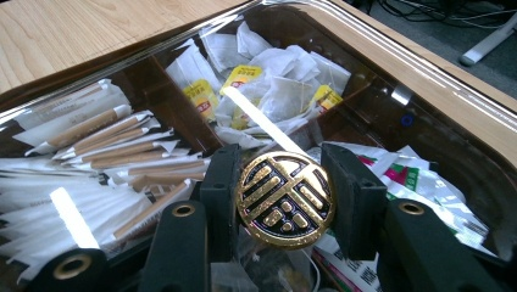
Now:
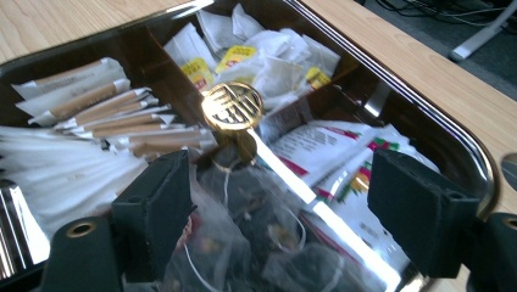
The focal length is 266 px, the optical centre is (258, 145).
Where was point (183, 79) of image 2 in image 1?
[186, 103]
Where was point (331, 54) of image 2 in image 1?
[341, 71]
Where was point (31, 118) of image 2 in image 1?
[29, 149]
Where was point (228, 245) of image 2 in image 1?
[235, 289]
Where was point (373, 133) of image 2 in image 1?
[390, 158]
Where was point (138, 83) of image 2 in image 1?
[140, 105]
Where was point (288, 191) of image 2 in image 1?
hidden
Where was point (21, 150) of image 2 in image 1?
[16, 186]
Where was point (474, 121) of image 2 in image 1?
[498, 136]
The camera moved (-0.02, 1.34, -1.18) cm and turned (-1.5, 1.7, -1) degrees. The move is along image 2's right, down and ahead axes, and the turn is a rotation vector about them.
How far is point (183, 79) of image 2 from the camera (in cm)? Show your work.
Same point in image 1: (186, 103)
Lens distortion: small
Without the rotation = (186, 103) rotated by (1.5, -1.7, 1) degrees = (178, 94)
Disparity in y = 94 − 79 = 15 px
Pixels from centre = 94 − 145 = -51 px
Depth = (focal length × move down − pixels from centre × move ahead) / disparity = (266 × 1.34 − (-51) × (-1.18)) / 15 = (356.44 − 60.18) / 15 = 296.26 / 15 = 19.8 cm
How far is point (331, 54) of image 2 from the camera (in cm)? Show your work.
Same point in image 1: (341, 71)
Lens distortion: small
Without the rotation = (341, 71) rotated by (1.5, -1.7, 1) degrees = (334, 66)
Disparity in y = 66 − 54 = 12 px
Pixels from centre = 66 − 145 = -79 px
Depth = (focal length × move down − pixels from centre × move ahead) / disparity = (266 × 1.34 − (-79) × (-1.18)) / 12 = (356.44 − 93.22) / 12 = 263.22 / 12 = 21.9 cm
